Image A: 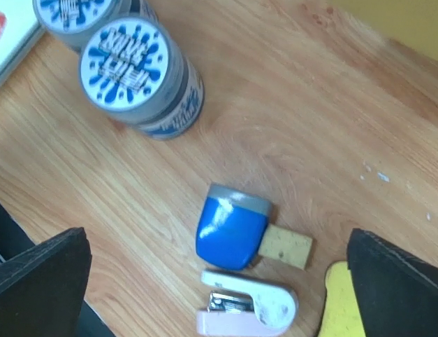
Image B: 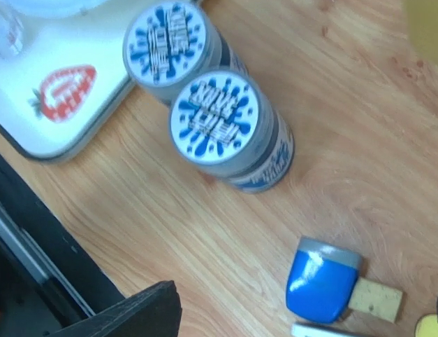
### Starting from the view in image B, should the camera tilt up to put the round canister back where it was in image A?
no

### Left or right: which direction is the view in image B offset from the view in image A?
left

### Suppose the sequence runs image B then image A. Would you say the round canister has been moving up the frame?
yes

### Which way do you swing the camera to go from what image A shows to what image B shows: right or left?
left

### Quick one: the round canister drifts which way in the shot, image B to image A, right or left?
left

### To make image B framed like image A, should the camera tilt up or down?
down

